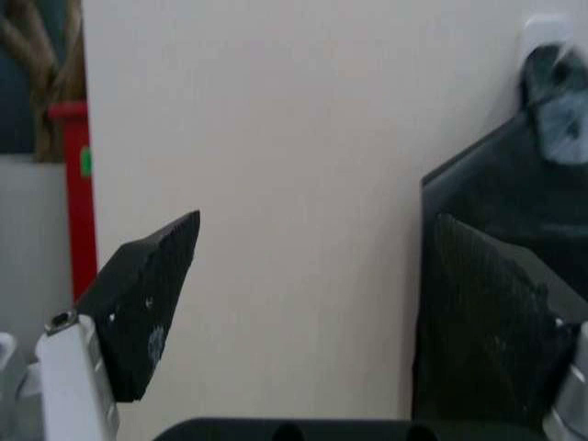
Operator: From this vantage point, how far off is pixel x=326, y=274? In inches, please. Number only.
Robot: 16.6
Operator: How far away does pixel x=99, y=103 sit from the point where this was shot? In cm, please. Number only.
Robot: 41.7
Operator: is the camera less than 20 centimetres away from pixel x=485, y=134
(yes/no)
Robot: No.
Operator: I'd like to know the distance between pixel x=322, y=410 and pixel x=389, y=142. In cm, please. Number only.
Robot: 30.6
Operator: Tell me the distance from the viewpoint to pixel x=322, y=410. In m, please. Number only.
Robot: 0.448
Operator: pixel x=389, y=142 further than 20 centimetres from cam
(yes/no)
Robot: Yes.
